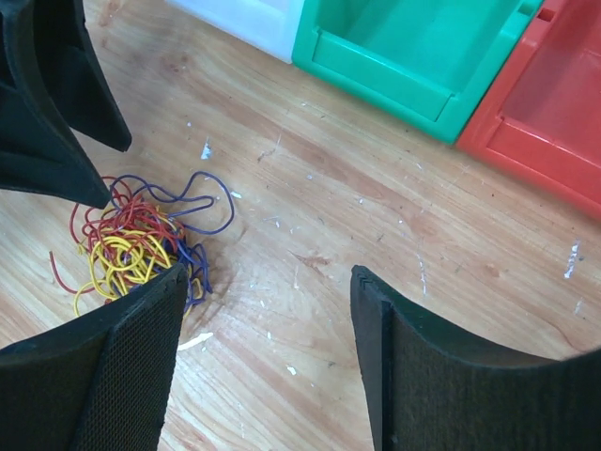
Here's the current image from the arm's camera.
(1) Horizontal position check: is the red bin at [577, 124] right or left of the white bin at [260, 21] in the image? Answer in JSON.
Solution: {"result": "right"}
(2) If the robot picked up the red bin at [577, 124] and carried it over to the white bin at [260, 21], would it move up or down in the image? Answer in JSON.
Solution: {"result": "up"}
